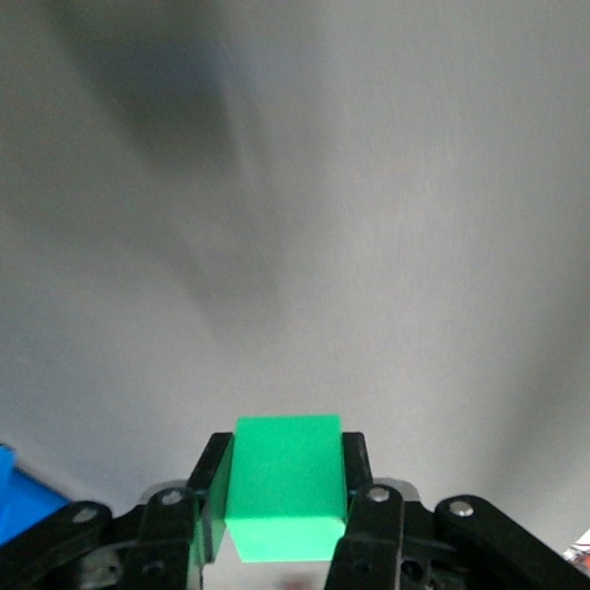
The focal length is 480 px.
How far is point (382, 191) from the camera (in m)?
0.220
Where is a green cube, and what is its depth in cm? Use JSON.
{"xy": [285, 497], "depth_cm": 13.2}
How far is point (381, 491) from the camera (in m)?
0.118
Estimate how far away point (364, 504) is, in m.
0.114
